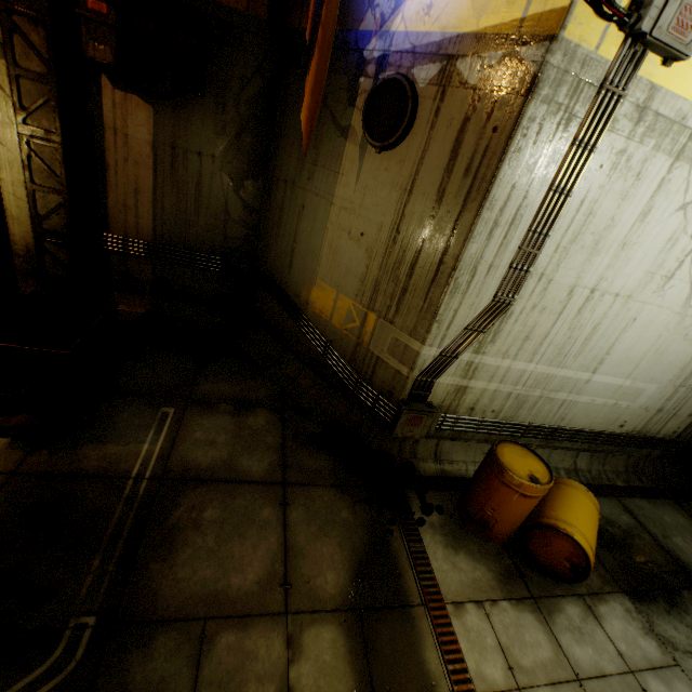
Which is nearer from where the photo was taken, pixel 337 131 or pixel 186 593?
pixel 186 593

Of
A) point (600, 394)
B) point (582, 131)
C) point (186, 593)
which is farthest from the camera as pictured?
point (600, 394)

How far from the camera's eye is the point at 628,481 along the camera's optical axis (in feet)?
22.2

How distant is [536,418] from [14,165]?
965 cm

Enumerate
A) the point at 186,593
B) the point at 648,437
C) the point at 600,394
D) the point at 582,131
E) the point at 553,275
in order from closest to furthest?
the point at 186,593
the point at 582,131
the point at 553,275
the point at 600,394
the point at 648,437

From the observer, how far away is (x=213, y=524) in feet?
12.9

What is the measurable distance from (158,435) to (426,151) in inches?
200

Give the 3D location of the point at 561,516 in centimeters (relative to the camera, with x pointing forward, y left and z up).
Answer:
(443, -276, -218)

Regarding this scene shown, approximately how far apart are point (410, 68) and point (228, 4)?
3239 millimetres

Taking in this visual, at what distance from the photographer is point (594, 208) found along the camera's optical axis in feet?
13.3

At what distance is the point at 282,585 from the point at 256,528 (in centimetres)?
68

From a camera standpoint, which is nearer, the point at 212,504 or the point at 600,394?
the point at 212,504

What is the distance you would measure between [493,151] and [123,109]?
5.75 m

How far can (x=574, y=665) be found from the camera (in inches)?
145

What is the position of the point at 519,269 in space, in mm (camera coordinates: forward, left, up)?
(4301, -2157, 948)

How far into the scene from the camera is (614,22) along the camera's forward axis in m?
3.11

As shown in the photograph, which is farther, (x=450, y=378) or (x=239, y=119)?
(x=239, y=119)

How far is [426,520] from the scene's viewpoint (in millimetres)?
4746

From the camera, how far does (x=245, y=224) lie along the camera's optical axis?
675 cm

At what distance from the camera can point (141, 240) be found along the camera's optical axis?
21.4 ft

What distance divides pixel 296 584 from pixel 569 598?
11.3 ft

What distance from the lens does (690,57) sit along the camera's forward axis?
10.7 feet

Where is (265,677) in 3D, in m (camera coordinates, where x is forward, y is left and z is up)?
(2.95, 0.69, -2.82)
